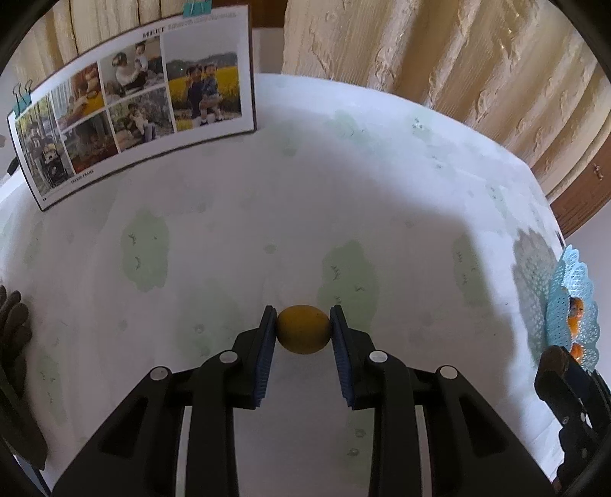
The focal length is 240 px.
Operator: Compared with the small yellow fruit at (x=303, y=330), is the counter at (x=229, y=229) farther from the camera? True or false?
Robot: True
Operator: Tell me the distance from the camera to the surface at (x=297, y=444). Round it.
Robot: Approx. 11 centimetres
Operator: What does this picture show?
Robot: The picture shows a black gripper grasping a small, round, yellow-orange object over a table with a pale cloth, with a board of photographs and a blue basket nearby.
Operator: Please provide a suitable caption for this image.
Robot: A robotic gripper holds a round yellow-orange object above a white-covered table.
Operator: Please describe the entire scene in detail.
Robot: A black two-fingered gripper holds a round, yellow-orange object above a table covered with a white cloth that has faded green patches. A board of photographs held with teal clips stands at the upper left, and a light blue basket with scalloped edges containing orange items sits at the right. Cream-coloured curtains hang in the background, and part of a dark glove-like object is visible at the left edge.
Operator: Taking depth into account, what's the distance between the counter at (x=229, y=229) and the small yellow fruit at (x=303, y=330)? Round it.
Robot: Approx. 9 centimetres
